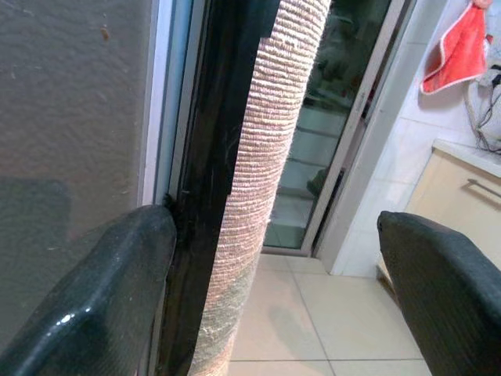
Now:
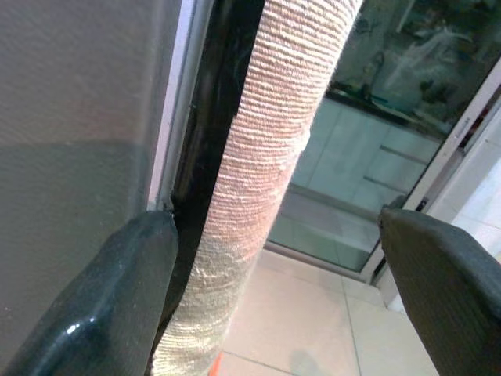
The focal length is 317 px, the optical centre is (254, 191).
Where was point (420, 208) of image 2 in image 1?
[340, 178]
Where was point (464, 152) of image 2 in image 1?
[366, 123]
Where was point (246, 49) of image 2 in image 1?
moved
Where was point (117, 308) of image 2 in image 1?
on the gripper
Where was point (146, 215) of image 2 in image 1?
on the gripper
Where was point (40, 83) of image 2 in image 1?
out of view
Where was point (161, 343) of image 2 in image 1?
out of view
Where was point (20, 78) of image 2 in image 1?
out of view
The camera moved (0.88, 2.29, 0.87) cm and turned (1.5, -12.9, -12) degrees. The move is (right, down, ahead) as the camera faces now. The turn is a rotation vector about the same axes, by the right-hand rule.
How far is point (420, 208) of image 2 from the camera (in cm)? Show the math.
In image 1: (340, 178)
Lens distortion: small
Corrected for the turn = (340, 178) rotated by (-1.5, 12.9, 12) degrees = (423, 213)
Disparity in y = 213 − 208 = 5 px, too small to triangulate
Estimated depth ≈ 121.0 cm
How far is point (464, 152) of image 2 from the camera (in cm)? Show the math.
In image 1: (366, 123)
Lens distortion: small
Corrected for the turn = (366, 123) rotated by (-1.5, 12.9, 12) degrees = (466, 160)
Disparity in y = 160 − 152 = 8 px, too small to triangulate
Estimated depth ≈ 109.7 cm
